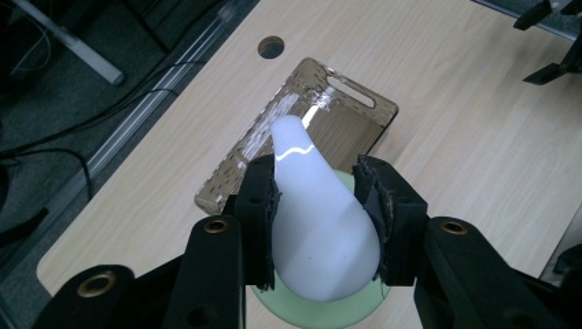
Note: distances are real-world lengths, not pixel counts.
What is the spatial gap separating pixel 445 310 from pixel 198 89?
1.765 ft

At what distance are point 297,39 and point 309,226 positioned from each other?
0.505 m

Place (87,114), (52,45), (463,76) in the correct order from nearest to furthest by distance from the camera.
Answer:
(463,76), (87,114), (52,45)

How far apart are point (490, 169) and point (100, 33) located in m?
1.699

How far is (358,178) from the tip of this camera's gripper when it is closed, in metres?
0.019

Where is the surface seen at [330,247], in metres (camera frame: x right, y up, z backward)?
(0.011, -0.024, -0.085)

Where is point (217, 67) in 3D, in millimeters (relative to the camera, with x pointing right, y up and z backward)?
(-134, 177, -542)

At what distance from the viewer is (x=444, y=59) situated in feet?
1.575

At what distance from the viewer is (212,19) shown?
1.354 m

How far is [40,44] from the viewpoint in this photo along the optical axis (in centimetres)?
147.6

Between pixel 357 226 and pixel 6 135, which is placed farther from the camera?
pixel 6 135

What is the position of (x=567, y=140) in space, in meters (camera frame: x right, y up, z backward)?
(0.391, 0.034, -0.418)

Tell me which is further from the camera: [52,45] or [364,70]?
[52,45]

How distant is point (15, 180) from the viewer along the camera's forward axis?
1284 mm

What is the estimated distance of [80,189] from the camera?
121.7 cm

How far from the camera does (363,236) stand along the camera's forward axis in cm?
8.7

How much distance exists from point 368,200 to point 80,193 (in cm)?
143.5

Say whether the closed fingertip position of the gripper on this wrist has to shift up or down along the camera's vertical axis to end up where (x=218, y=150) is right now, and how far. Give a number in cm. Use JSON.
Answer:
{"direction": "up", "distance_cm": 3.2}

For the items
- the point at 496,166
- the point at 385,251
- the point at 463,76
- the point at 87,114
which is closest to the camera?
the point at 385,251

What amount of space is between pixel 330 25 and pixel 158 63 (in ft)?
3.475

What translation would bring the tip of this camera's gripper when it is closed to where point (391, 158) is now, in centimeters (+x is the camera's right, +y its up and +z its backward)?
(14.2, 1.7, -33.5)

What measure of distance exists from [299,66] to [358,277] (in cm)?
38.7

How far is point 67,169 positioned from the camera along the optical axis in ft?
4.124

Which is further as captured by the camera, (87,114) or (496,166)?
(87,114)

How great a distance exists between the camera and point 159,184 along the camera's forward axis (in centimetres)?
49.5

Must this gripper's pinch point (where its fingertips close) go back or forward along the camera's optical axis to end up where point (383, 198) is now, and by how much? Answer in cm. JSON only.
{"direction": "back", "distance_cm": 2.8}

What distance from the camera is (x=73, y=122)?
1315mm
